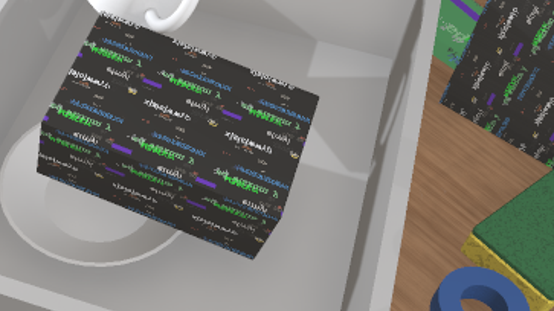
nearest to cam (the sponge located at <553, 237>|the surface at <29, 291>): the surface at <29, 291>
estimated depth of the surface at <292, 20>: 752 mm
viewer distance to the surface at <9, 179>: 586 mm
